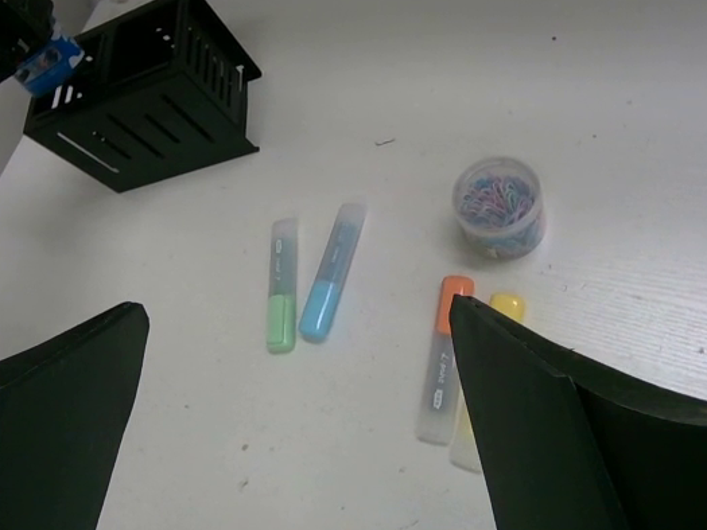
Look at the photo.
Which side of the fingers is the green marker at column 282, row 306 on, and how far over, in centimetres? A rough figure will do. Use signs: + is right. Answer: -2
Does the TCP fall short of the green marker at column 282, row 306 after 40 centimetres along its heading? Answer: no
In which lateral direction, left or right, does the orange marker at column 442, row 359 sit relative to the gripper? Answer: right
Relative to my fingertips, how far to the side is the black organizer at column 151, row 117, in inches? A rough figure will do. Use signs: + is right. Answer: -6
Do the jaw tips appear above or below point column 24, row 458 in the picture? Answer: above
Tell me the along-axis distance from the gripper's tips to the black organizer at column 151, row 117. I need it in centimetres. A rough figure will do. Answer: 32
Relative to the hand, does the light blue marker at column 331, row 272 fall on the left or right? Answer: right
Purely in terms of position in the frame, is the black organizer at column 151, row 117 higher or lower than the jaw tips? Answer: higher
